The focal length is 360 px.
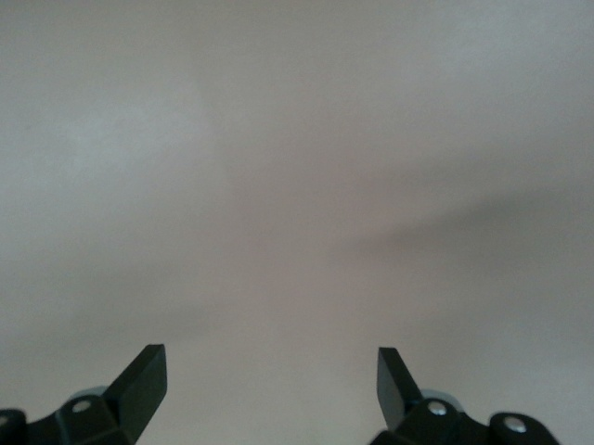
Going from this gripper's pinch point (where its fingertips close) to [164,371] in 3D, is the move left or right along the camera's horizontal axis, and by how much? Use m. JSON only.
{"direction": "left", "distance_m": 0.047}

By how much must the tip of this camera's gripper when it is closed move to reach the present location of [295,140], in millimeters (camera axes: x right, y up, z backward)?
(6, 165, -288)

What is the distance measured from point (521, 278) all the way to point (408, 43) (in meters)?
0.35

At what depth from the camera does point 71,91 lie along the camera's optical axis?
437mm

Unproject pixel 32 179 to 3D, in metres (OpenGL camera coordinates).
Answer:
(-0.347, 0.058, -0.462)

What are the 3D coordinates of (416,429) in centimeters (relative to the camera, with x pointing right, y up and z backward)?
(3.1, -5.5, -9.5)

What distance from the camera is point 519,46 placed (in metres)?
0.43

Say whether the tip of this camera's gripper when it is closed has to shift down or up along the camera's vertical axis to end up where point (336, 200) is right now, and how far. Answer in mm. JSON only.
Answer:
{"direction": "up", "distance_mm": 90}

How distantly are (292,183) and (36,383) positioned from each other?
486 mm

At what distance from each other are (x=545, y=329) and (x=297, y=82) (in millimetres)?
493

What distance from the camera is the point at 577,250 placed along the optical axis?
488mm

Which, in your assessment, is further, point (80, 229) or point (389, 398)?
point (80, 229)

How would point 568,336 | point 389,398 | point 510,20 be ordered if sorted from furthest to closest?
point 568,336
point 510,20
point 389,398

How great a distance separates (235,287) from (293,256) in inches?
3.67

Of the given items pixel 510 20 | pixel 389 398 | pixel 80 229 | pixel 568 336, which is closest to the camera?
pixel 389 398

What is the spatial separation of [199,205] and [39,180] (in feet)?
0.69

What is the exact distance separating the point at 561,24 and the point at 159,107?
492mm

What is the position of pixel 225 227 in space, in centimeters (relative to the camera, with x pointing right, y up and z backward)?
(-9.9, -0.5, -47.7)

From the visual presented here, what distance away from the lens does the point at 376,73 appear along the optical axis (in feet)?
1.43

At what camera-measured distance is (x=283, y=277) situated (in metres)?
0.49

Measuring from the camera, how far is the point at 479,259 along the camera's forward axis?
49.0 cm

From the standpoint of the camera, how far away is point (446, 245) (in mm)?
486

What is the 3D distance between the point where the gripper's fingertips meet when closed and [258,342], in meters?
0.38

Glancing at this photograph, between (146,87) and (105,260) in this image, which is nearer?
(146,87)

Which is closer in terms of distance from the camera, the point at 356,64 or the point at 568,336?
the point at 356,64

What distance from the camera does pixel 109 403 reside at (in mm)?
113

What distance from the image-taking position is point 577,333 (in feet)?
1.70
